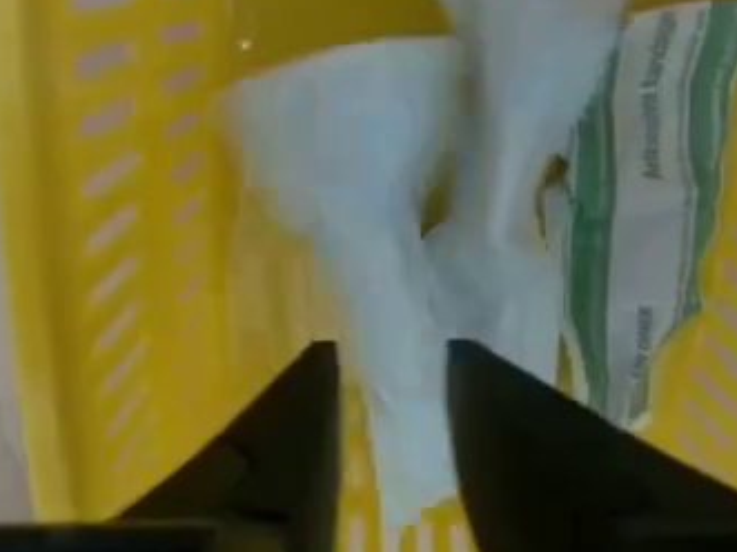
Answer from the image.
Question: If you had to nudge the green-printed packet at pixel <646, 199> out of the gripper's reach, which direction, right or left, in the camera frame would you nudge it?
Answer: Right.

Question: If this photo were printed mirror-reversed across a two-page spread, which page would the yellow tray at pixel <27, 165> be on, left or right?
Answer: Right.

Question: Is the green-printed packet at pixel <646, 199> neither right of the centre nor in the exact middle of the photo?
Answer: No.

